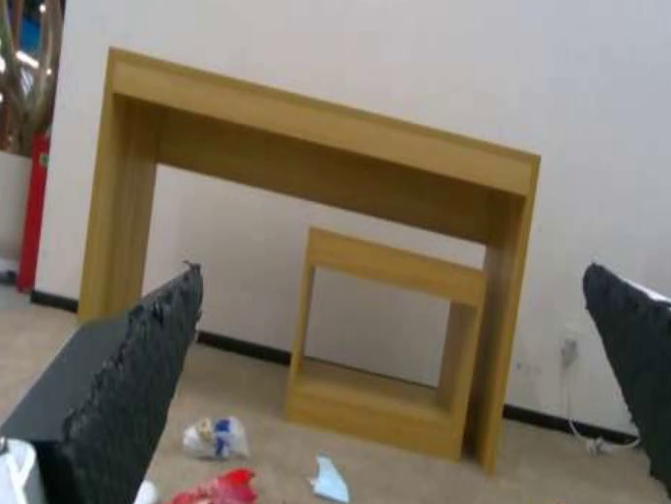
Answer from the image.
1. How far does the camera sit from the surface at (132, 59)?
1.43 metres
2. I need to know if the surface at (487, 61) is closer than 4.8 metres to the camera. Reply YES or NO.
YES
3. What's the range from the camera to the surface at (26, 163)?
2.24 metres
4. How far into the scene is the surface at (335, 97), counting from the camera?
2.02 metres
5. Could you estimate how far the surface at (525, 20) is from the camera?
1.98 metres
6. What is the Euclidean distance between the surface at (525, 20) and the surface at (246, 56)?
1.19 metres
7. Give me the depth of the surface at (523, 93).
1.99 metres
